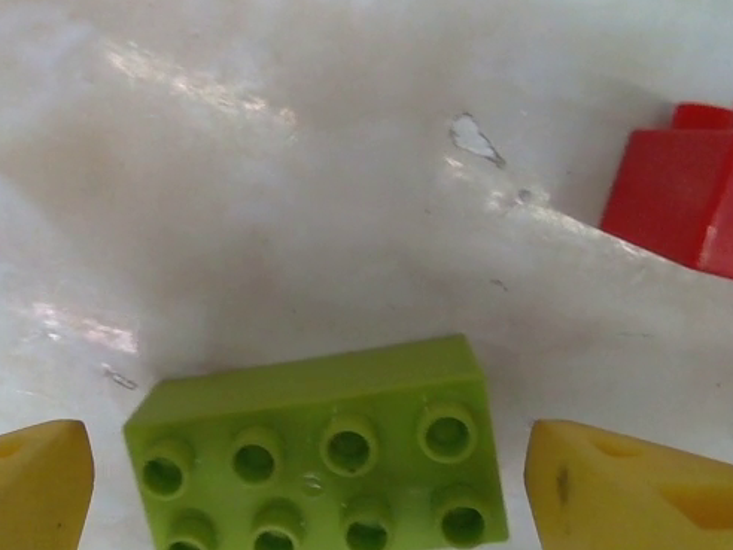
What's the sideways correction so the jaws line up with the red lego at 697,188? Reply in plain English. 0.054 m right, roughly.
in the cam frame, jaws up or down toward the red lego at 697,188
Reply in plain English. Camera frame says up.
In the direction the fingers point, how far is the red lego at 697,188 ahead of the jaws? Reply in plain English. 0.006 m ahead.
